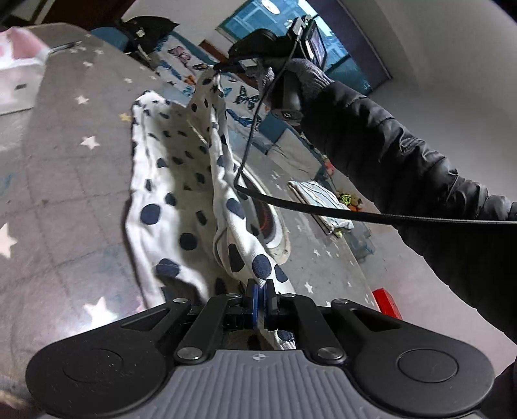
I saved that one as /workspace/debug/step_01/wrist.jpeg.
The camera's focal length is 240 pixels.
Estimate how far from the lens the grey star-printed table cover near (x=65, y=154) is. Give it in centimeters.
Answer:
17.0
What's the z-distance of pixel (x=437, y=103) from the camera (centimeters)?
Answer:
191.8
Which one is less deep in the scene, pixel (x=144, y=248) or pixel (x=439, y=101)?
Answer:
pixel (x=144, y=248)
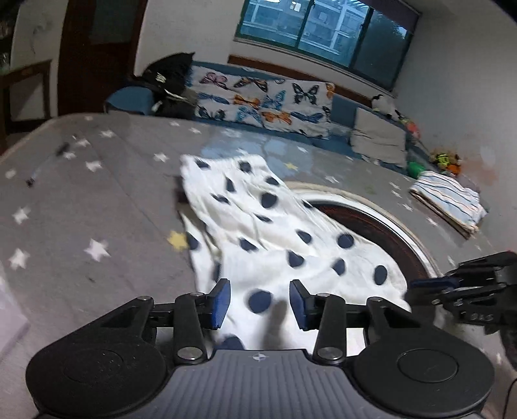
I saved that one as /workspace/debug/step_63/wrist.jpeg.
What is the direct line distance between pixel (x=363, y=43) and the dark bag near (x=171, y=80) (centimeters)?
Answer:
229.6
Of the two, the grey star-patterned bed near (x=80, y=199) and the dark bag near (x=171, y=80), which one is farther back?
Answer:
dark bag
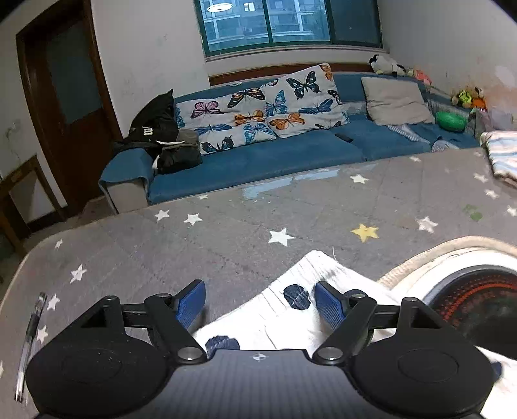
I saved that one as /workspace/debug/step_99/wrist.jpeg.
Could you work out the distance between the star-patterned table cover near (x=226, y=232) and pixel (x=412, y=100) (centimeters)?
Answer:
205.4
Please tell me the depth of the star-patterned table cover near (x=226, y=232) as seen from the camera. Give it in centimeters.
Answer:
24.8
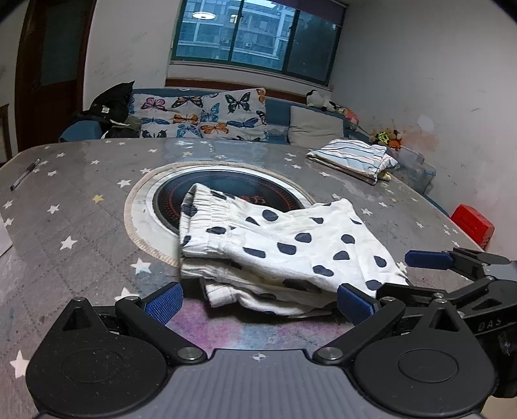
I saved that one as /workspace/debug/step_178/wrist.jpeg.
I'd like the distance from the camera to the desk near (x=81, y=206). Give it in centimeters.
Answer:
27.2
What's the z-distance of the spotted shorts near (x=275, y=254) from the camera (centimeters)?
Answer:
20.6
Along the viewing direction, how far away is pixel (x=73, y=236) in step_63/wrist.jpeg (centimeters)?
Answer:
17.7
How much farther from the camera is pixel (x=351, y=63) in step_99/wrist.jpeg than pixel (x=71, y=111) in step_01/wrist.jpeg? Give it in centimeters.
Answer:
161.7
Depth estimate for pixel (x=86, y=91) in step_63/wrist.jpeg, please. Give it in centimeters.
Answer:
155.9
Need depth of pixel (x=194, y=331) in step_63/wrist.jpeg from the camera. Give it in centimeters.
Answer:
7.2
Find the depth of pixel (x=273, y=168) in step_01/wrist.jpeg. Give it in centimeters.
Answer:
72.8
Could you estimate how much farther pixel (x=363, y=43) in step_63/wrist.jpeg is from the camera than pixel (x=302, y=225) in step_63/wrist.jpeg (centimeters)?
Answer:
174.9
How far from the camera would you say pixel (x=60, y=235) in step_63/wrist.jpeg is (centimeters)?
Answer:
17.2
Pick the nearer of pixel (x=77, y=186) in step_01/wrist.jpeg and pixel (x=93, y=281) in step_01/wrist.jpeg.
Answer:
pixel (x=93, y=281) in step_01/wrist.jpeg
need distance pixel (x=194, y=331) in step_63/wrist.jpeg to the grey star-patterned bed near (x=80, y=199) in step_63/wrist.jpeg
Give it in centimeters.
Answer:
23.6
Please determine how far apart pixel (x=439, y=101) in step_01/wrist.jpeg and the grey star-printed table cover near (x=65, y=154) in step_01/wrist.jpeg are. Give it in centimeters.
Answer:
315.2
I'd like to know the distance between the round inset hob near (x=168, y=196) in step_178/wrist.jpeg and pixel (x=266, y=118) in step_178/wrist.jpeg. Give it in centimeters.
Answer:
190.5
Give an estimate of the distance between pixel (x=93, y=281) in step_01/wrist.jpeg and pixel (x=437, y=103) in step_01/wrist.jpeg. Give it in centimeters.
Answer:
313.9
